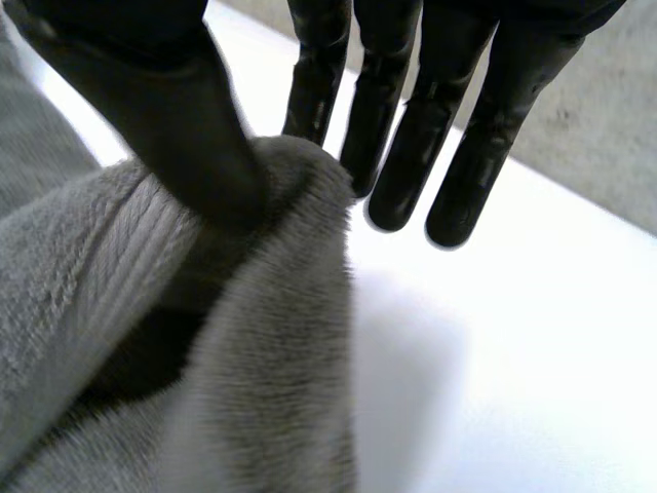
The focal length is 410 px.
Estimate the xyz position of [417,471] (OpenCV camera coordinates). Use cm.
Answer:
(3.9, 9.6, 16.9)

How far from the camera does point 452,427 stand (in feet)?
0.621

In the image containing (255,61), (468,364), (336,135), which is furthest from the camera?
(255,61)

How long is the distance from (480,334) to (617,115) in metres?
0.395

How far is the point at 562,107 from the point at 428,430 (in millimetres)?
481

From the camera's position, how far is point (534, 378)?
0.752ft

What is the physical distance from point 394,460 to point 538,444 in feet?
0.257

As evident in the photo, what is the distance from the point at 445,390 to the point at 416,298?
65 mm

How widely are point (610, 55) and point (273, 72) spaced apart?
1.371 feet

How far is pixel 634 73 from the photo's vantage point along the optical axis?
45.0 centimetres

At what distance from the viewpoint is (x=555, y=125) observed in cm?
51.6

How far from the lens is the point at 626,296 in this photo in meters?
0.343

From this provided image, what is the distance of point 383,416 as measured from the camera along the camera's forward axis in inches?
7.40

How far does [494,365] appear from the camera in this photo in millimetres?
229

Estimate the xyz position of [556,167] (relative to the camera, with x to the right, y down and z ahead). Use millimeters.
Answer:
(307, -99, 530)

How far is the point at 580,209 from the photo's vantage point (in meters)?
0.476

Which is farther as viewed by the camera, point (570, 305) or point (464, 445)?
point (570, 305)

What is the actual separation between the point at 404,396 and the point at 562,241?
0.282 meters

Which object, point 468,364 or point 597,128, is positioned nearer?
point 468,364

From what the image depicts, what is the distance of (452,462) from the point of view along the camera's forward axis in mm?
175

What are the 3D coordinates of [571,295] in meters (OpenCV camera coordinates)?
(0.194, 0.041, 0.315)

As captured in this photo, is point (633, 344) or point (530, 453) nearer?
point (530, 453)

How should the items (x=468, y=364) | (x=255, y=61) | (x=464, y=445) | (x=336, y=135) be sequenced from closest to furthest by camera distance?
(x=464, y=445) < (x=468, y=364) < (x=336, y=135) < (x=255, y=61)
